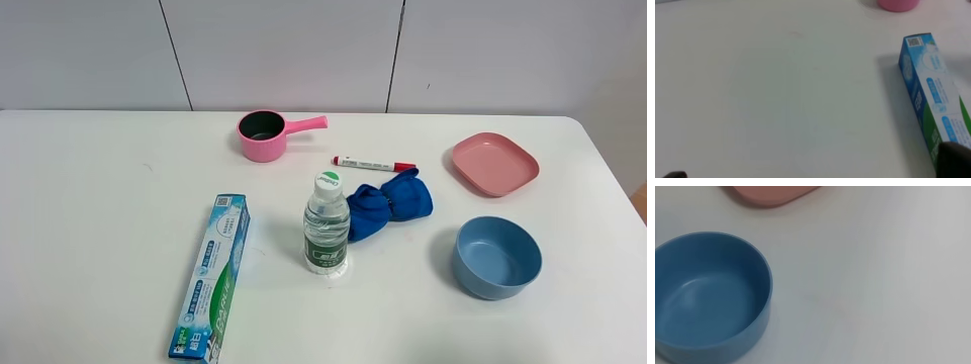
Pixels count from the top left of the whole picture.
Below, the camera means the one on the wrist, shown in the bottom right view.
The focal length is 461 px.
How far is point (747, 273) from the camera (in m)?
0.42
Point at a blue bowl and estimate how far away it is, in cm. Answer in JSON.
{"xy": [702, 298], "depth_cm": 41.5}
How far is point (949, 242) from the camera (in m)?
0.47
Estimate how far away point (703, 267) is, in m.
0.42
